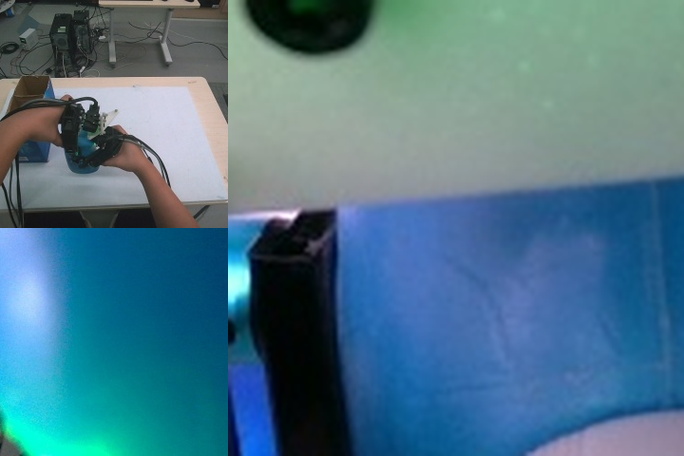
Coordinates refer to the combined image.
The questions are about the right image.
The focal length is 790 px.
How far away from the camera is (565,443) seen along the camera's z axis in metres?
0.07

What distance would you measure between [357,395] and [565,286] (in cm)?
2.4

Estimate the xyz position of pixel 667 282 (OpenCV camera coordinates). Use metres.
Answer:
(0.018, 0.005, 0.065)

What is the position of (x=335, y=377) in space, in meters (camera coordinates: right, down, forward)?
(-0.013, 0.016, 0.089)

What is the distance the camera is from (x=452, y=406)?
0.07 meters

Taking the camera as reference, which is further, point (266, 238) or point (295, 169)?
point (266, 238)

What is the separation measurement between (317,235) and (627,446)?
43 millimetres

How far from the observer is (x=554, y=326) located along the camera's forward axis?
0.07 meters

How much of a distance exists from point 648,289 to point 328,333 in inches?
1.48

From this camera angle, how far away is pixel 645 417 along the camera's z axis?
65 millimetres

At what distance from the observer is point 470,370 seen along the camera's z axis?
69 millimetres

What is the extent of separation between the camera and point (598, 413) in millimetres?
66

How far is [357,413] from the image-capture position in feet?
0.26

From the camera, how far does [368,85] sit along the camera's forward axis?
4.8cm

